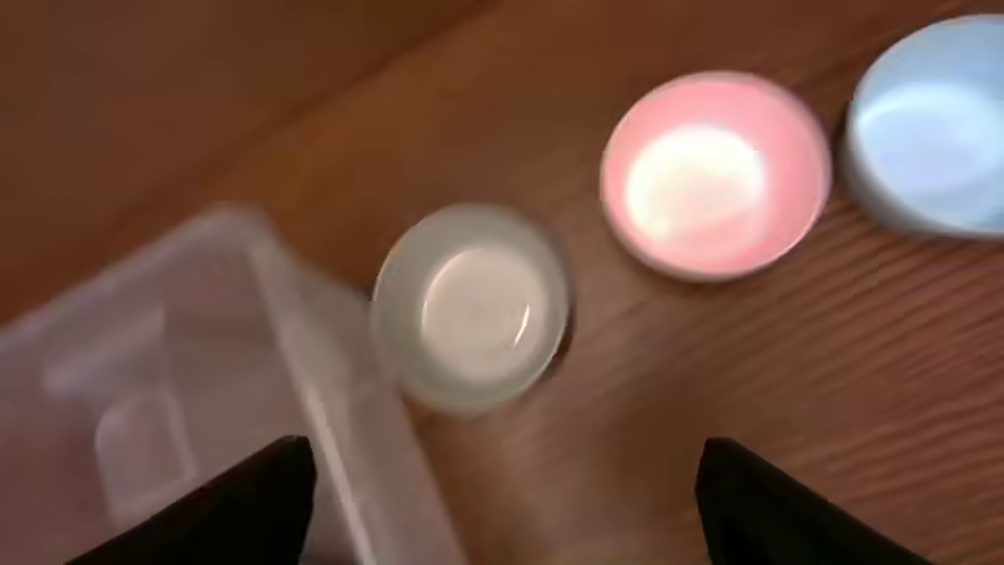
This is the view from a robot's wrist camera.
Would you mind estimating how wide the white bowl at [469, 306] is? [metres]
0.135 metres

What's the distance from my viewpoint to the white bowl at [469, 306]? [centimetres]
34.9 centimetres

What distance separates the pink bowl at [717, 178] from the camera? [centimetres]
32.0 centimetres

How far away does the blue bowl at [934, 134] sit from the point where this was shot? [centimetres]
30.4 centimetres

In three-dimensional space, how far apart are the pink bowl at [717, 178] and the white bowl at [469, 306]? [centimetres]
18.0 centimetres

